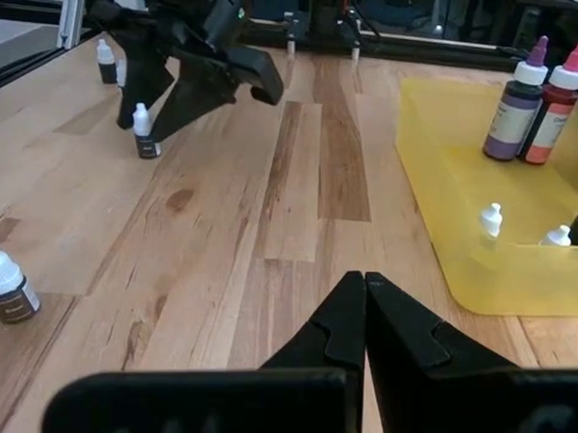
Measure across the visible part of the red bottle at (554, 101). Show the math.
Real span ≈ 3.1 cm
Opposite edges: (543, 96), (571, 110)
Apparent span = √((571 - 543)² + (110 - 96)²) = 31 px
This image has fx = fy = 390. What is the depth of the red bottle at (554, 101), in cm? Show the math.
Distance from the camera = focal length × real span / apparent span = 390 × 3.1 / 31 = 39.0 cm
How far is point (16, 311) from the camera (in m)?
0.213
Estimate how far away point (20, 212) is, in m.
0.290
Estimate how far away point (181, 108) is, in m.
0.342
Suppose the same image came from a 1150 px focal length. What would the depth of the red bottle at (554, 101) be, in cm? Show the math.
Distance from the camera = focal length × real span / apparent span = 1150 × 3.1 / 31 = 115.0 cm
